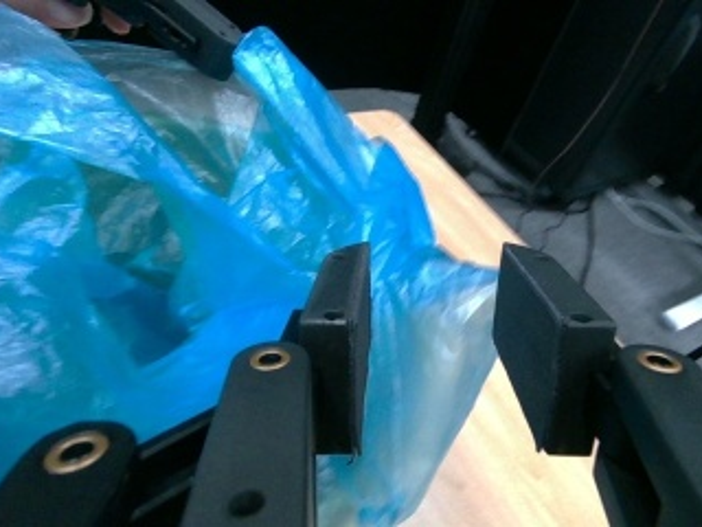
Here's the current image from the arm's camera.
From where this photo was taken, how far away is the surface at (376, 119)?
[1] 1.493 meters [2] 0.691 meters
2
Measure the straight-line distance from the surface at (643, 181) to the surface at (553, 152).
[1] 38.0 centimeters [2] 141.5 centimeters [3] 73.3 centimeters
3
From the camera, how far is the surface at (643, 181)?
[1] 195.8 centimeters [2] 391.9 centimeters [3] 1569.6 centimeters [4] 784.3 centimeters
1
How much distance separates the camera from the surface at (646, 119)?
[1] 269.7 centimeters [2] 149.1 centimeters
2
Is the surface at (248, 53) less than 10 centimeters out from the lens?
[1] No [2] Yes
1
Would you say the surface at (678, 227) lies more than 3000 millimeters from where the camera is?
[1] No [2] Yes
1
